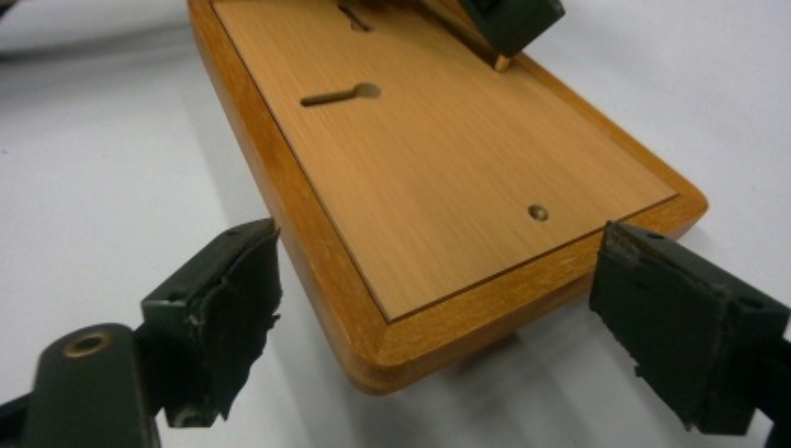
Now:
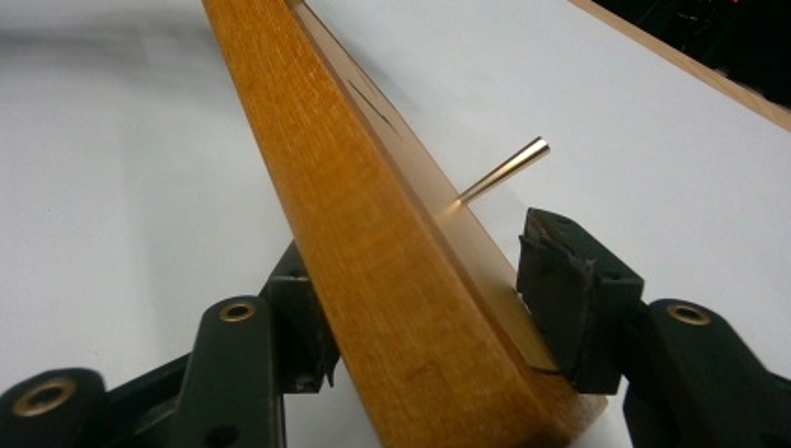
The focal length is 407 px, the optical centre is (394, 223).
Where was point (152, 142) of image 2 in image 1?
[183, 88]
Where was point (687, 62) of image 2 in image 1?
out of view
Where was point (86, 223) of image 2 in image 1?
[136, 165]
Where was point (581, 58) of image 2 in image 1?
out of view
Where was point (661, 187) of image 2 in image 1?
[738, 42]
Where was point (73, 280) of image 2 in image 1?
[131, 213]
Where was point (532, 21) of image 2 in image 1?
out of view
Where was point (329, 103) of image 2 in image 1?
moved
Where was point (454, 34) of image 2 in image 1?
out of view
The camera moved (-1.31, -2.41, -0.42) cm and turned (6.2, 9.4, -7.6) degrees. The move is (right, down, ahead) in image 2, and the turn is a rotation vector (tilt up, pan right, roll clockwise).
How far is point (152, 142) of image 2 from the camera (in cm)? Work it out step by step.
In image 1: (183, 88)
Lens distortion: small
Corrected for the turn = (183, 88) rotated by (-6.2, -9.4, 7.6) degrees = (118, 92)
Disparity in y = 92 - 142 = -50 px
Pixels from centre = 92 - 223 = -131 px
Depth = (focal length * move down - pixels from centre * move ahead) / disparity = (407 * (-2.41) - (-131) * (-0.42)) / (-50) = (-980.87 - 55.02) / (-50) = -1035.89 / (-50) = 20.7 cm
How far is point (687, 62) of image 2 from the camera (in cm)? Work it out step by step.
In image 1: out of view, so can't triangulate
Estimated depth: about 37.4 cm
